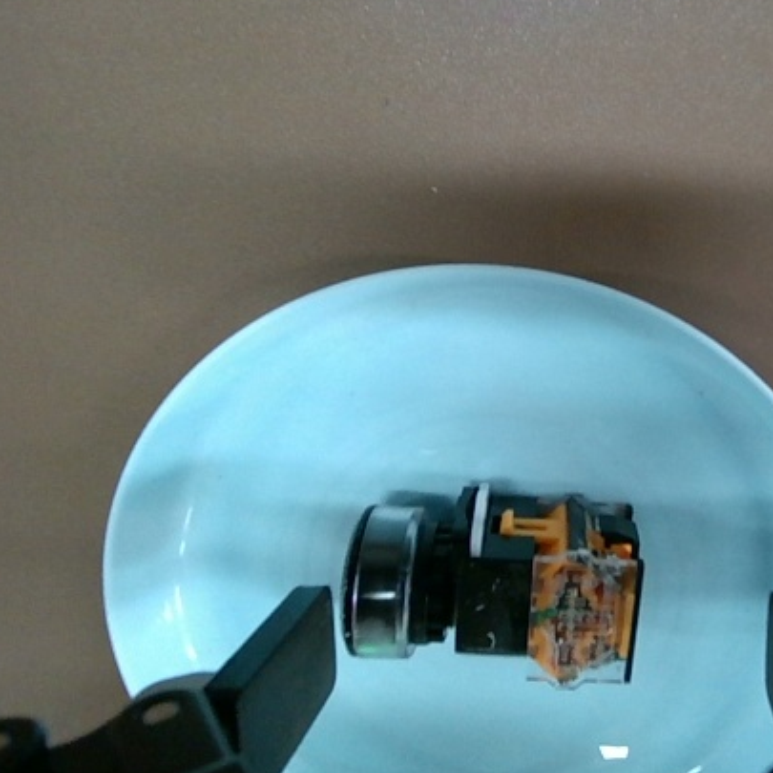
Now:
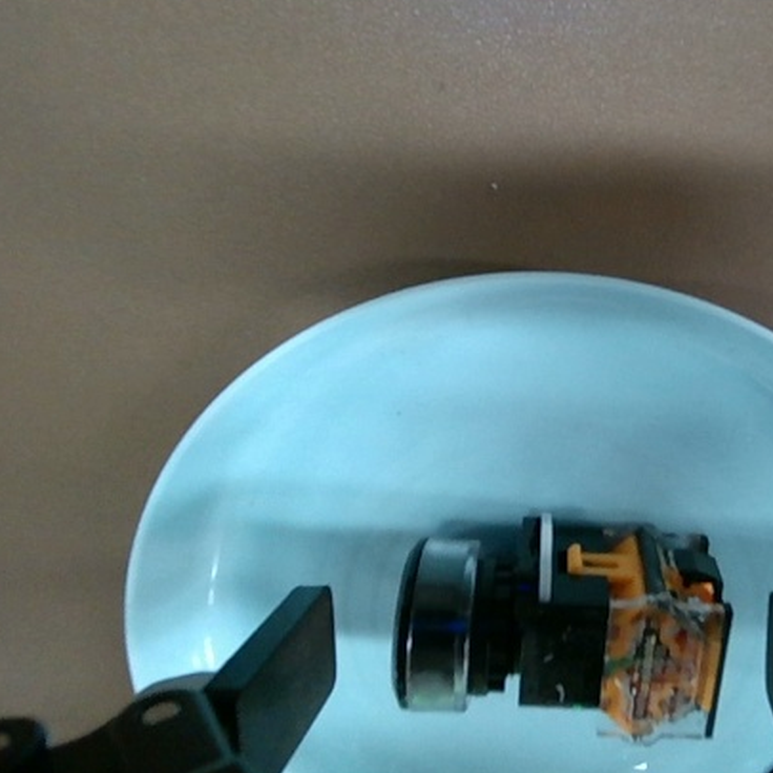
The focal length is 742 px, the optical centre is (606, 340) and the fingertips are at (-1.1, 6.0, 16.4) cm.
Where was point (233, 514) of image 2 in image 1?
[201, 488]
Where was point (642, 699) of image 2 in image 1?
[566, 647]
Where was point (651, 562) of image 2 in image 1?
[577, 525]
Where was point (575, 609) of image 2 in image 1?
[502, 563]
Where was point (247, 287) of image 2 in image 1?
[214, 280]
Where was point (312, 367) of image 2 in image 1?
[270, 351]
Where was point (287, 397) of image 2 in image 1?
[248, 380]
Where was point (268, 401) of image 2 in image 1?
[231, 383]
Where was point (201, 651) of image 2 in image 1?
[173, 609]
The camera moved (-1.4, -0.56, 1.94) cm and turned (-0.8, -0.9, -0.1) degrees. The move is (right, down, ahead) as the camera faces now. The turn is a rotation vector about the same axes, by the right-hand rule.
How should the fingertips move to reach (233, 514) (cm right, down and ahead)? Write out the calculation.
Match in image 1: (201, 488)
Lens distortion: small
Corrected for the turn = (201, 488) rotated by (0.8, 0.9, 0.1) degrees = (217, 475)
Shift in y = 475 - 514 = -39 px
Pixels from centre = 475 - 340 = 135 px
Depth = (focal length · move down - pixels from centre · move ahead) / shift = (742 · (-0.56) - 135 · 1.94) / (-39) = (-415.52 - 261.9) / (-39) = -677.42 / (-39) = 17.4 cm
Right of the camera = (x - centre x) · depth / focal length = (233 - 606) · 17.4 / 742 = -8.7 cm
Down from the camera = (y - centre y) · depth / focal length = (514 - 340) · 17.4 / 742 = 4.1 cm
Offset = (right, down, depth) - fingertips = (-8.7, 4.1, 17.4) - (-1.1, 6.0, 16.4) = (-7.6, -1.9, 1.0) cm
Is that point where the fingertips would close? no
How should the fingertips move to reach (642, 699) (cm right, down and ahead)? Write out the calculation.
Match in image 1: (566, 647)
Lens distortion: small
Corrected for the turn = (566, 647) rotated by (0.8, 0.9, 0.1) degrees = (577, 635)
Shift in x = 577 - 642 = -65 px
Pixels from centre = 577 - 606 = -29 px
Depth = (focal length · move right - pixels from centre · move ahead) / shift = (742 · (-1.4) - (-29) · 1.94) / (-65) = (-1038.8 - (-56.26)) / (-65) = -982.54 / (-65) = 15.1 cm
Right of the camera = (x - centre x) · depth / focal length = (642 - 606) · 15.1 / 742 = 0.7 cm
Down from the camera = (y - centre y) · depth / focal length = (699 - 340) · 15.1 / 742 = 7.3 cm
Offset = (right, down, depth) - fingertips = (0.7, 7.3, 15.1) - (-1.1, 6.0, 16.4) = (1.8, 1.3, -1.3) cm
Is that point where the fingertips would close? maybe
